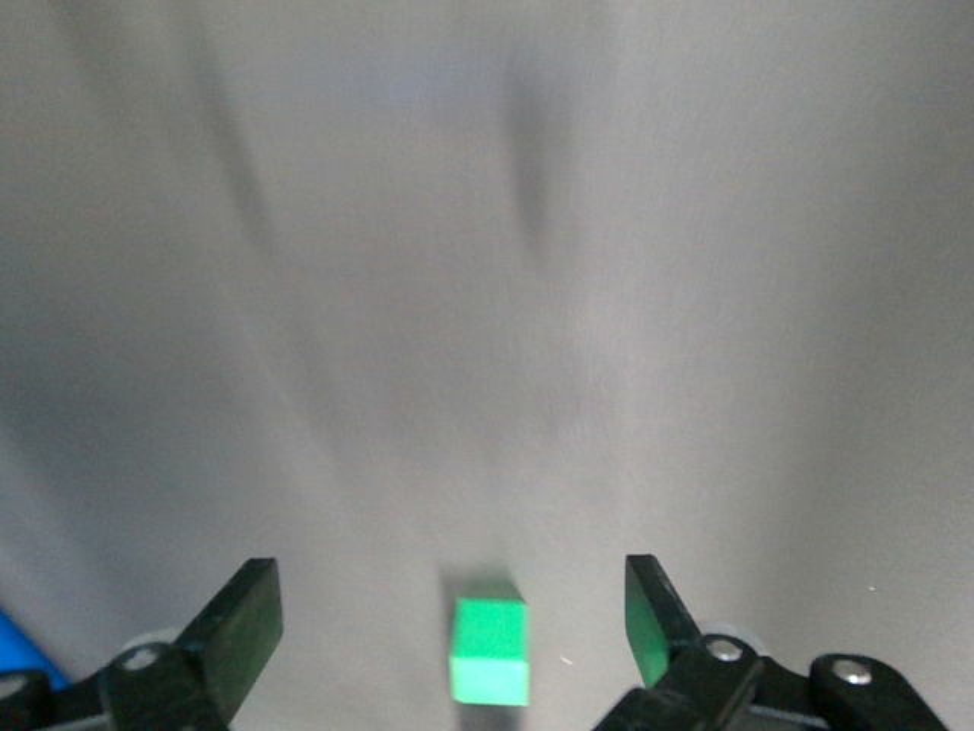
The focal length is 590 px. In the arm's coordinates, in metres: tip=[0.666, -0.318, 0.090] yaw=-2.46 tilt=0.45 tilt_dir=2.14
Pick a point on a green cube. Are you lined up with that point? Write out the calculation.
Green cube: pixel (489, 658)
Spot straight below the gripper: (478, 398)
Offset right in the image ≈ 0.003 m
Offset up in the image ≈ -0.133 m
Image right, in the arm's axes = (cos(yaw), sin(yaw)) = (cos(-2.46), sin(-2.46)) = (-0.777, -0.630)
Image up, in the arm's axes = (-sin(yaw), cos(yaw)) = (0.630, -0.777)
Move = offset right × image right + offset up × image up = 0.003 × (-0.777, -0.630) + (-0.133) × (0.630, -0.777) = (-0.086, 0.101) m
Target = tip + move = (0.666, -0.318) + (-0.086, 0.101) = (0.580, -0.217) m
Distance to move = √((-0.086)² + 0.101²) = 0.133 m
Lined up (within 0.02 m)? 0.133 ≥ 0.02, so no
